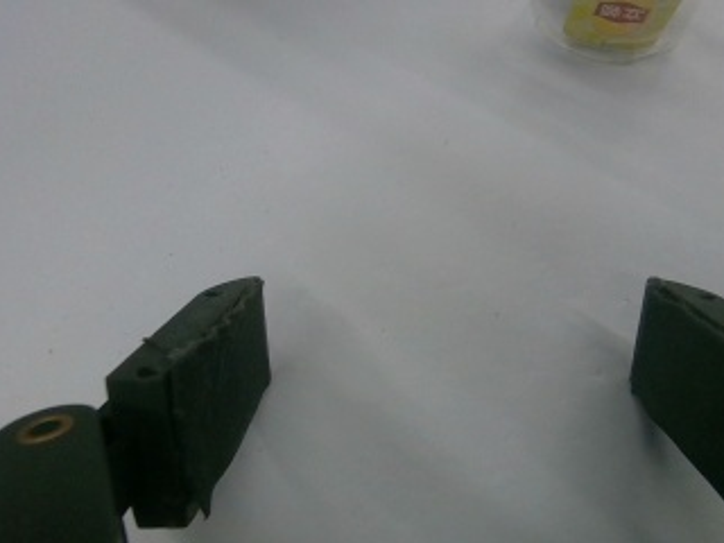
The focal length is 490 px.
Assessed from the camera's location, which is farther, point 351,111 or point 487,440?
point 351,111

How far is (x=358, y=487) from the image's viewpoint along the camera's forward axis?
0.093 m

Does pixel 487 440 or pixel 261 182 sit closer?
pixel 487 440

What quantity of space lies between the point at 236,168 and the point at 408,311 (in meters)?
0.062

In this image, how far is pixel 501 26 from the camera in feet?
0.512

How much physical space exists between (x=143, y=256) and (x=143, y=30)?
89 millimetres

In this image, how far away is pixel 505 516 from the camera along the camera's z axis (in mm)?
89

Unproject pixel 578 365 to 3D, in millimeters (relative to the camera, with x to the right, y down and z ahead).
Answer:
(46, 20, 101)

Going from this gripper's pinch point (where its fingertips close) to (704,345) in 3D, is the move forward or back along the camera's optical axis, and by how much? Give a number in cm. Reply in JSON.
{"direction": "back", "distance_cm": 4.5}

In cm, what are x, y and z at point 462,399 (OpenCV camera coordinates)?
(2.1, 2.6, 10.0)

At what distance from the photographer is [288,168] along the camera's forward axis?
0.436 ft

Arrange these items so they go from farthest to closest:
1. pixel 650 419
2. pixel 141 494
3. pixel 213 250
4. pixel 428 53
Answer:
pixel 428 53
pixel 213 250
pixel 650 419
pixel 141 494

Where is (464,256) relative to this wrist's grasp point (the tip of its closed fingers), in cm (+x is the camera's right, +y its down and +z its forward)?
(0.6, -1.0, 0.4)

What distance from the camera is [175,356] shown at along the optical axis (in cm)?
6.5

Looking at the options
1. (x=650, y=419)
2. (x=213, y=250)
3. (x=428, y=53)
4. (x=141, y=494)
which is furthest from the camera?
(x=428, y=53)

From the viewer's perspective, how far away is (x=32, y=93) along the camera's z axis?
6.10 inches

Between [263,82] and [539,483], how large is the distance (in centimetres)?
13.0

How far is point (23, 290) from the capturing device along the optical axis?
0.122 metres

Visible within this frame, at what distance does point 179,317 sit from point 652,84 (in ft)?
0.473

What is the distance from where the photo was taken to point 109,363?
11.1 centimetres

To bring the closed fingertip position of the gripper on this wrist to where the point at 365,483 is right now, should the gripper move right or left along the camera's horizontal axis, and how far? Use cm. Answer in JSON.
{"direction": "left", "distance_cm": 1.8}

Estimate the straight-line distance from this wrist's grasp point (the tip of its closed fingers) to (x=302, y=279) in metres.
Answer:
0.033

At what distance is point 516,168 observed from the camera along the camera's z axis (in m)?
0.127

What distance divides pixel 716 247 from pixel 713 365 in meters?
0.062

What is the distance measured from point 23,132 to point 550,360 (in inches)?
6.09

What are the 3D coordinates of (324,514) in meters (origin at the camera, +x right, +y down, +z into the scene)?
(-0.007, 0.045, 0.092)

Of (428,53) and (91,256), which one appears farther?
(428,53)
